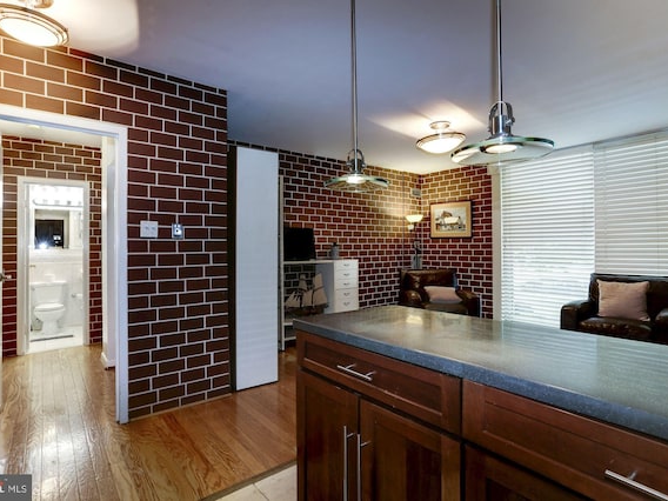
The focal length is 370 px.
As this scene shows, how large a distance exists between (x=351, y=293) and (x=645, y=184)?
347cm

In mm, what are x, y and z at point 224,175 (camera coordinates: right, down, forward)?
(-875, -593, 2921)

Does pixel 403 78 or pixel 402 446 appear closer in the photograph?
pixel 402 446

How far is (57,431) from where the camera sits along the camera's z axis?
2341 millimetres

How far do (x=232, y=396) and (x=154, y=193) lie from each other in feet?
5.49

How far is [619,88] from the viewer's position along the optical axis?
2.93 m

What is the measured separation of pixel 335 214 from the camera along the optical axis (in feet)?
17.1

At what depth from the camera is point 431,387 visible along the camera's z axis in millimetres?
1102

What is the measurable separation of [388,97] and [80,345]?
4398 mm

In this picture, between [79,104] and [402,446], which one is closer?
[402,446]

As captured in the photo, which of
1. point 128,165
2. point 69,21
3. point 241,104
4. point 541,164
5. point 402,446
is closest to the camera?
point 402,446

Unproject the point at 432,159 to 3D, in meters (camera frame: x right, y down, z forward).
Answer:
(1.35, -1.25, 5.11)

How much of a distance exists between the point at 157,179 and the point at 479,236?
173 inches

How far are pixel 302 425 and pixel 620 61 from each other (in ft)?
9.86

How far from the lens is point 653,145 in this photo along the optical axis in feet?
13.1

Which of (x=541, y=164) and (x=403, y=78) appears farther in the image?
(x=541, y=164)

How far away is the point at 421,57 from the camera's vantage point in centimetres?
242

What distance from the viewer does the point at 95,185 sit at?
14.3ft

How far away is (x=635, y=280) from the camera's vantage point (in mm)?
3775

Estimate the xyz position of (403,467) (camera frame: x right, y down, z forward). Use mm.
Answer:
(219, 681, 1167)

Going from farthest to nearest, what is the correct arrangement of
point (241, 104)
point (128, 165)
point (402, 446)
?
point (241, 104), point (128, 165), point (402, 446)

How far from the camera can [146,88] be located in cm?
255

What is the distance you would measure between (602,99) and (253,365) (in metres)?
3.70
